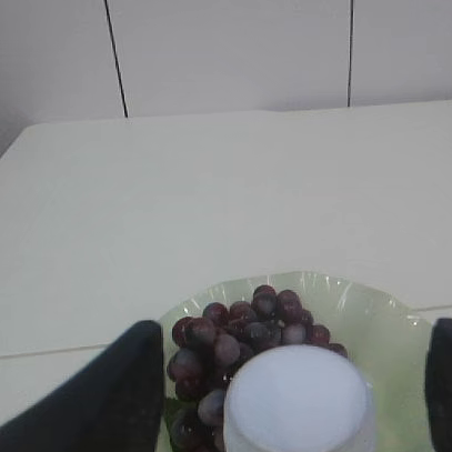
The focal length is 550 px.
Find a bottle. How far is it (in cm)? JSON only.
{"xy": [300, 413], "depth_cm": 14.0}
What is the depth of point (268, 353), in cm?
15.9
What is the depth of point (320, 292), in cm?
43.4
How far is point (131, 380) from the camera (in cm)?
9.8
